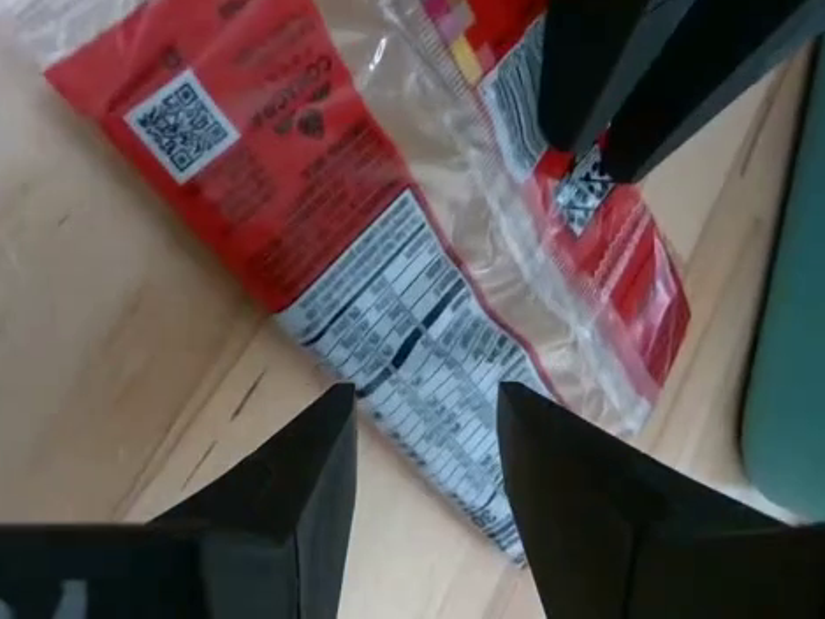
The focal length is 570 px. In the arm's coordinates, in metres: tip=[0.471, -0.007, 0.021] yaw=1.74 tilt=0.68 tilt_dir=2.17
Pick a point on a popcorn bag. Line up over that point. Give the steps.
Popcorn bag: pixel (315, 109)
Going straight down, the gripper lands at: (374, 383)
Offset right in the image ~ -0.016 m
Offset up in the image ~ 0.056 m
Image right, in the arm's axes = (cos(yaw), sin(yaw)) = (cos(1.74), sin(1.74)) = (-0.168, 0.986)
Image up, in the arm's axes = (-sin(yaw), cos(yaw)) = (-0.986, -0.168)
Move = offset right * image right + offset up * image up = -0.016 * (-0.168, 0.986) + 0.056 * (-0.986, -0.168) = (-0.053, -0.025) m
New position = tip + move = (0.471, -0.007) + (-0.053, -0.025) = (0.418, -0.032) m
Length of the move = sqrt((-0.053)**2 + (-0.025)**2) = 0.059 m
Already lined up (within 0.02 m)? 0.059 >= 0.02, so no
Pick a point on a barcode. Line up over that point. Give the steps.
Barcode: pixel (511, 85)
Going straight down, the gripper lands at: (374, 383)
Offset right in the image ~ 0.034 m
Offset up in the image ~ 0.068 m
Image right, in the arm's axes = (cos(yaw), sin(yaw)) = (cos(1.74), sin(1.74)) = (-0.168, 0.986)
Image up, in the arm's axes = (-sin(yaw), cos(yaw)) = (-0.986, -0.168)
Move = offset right * image right + offset up * image up = 0.034 * (-0.168, 0.986) + 0.068 * (-0.986, -0.168) = (-0.073, 0.022) m
New position = tip + move = (0.471, -0.007) + (-0.073, 0.022) = (0.398, 0.015) m
Length of the move = sqrt((-0.073)**2 + 0.022**2) = 0.076 m
Already lined up (within 0.02 m)? 0.076 >= 0.02, so no
